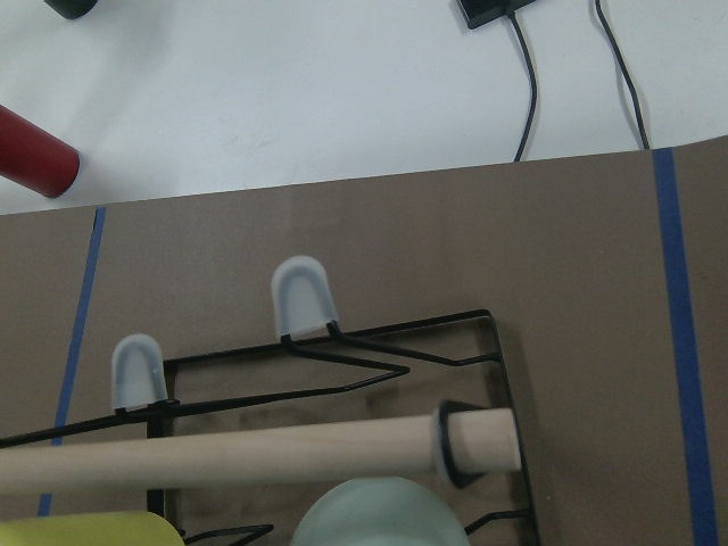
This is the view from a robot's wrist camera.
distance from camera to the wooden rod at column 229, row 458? 138 mm
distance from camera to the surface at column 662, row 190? 291 mm
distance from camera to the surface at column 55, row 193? 587 mm
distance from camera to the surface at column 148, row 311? 384 mm
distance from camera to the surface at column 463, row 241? 321 mm
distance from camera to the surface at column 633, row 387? 271 mm
